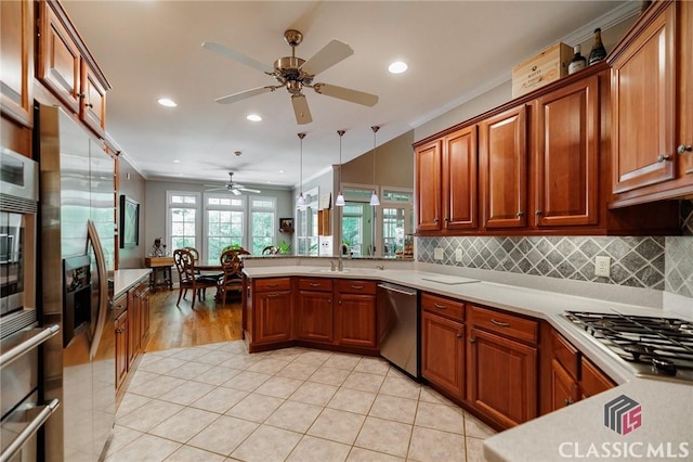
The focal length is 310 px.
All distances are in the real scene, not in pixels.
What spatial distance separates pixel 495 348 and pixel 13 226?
242cm

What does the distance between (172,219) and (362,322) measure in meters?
6.67

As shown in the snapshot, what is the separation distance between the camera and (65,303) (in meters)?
1.25

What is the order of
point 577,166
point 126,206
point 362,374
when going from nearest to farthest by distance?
point 577,166, point 362,374, point 126,206

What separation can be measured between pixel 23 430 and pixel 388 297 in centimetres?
249

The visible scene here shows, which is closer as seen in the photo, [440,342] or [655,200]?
[655,200]

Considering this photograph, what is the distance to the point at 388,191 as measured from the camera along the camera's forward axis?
6.95 meters

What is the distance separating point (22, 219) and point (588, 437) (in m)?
1.80

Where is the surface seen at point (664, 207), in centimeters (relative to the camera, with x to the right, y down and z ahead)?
(175, -13, 168)

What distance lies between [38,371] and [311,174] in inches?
257

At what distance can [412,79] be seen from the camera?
9.20 feet

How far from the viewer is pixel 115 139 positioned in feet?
15.2

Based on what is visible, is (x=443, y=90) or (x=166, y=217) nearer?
(x=443, y=90)

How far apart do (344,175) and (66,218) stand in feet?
18.4

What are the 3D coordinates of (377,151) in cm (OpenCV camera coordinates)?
(66, -170, 652)

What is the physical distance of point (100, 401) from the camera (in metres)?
1.66

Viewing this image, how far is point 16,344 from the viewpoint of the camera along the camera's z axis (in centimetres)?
97

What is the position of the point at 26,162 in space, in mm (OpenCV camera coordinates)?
(-1165, -250, 1111)

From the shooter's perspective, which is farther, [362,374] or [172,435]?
[362,374]

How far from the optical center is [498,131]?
2.33 m

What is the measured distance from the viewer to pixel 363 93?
2.27 meters

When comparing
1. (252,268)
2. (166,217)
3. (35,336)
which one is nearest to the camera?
(35,336)

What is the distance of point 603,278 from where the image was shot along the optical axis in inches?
77.0
